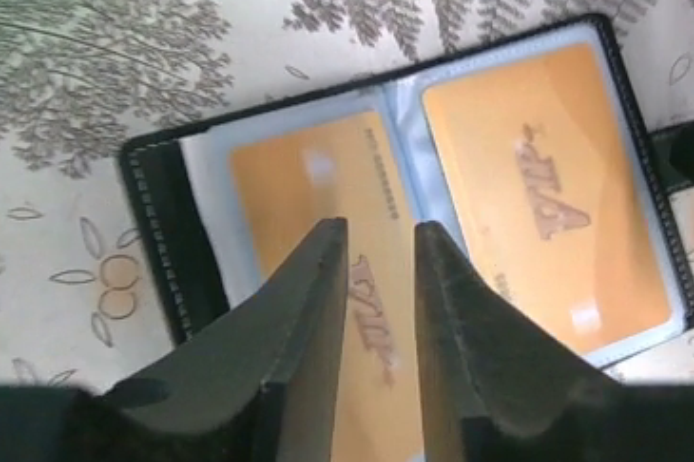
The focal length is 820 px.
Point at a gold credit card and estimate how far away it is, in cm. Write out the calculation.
Pixel: (527, 126)
Edge pixels: (508, 64), (596, 349)
Span in the image = √((596 − 508)² + (349 − 64)²) = 298 px
True span ≈ 8.6 cm
Depth = focal length × true span / span in the image = 820 × 8.6 / 298 = 23.7 cm
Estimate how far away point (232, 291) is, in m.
0.190
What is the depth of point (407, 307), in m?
0.215
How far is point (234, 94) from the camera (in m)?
0.224
